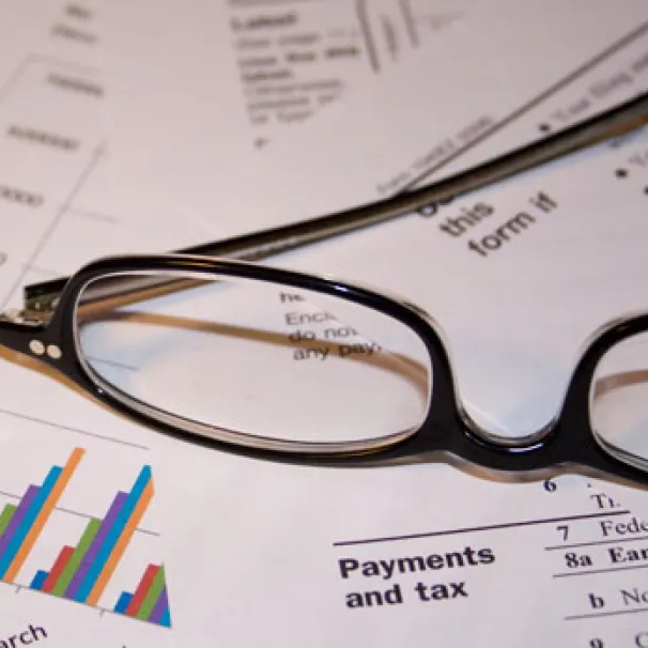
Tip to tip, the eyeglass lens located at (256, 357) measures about 4.8 centimetres.
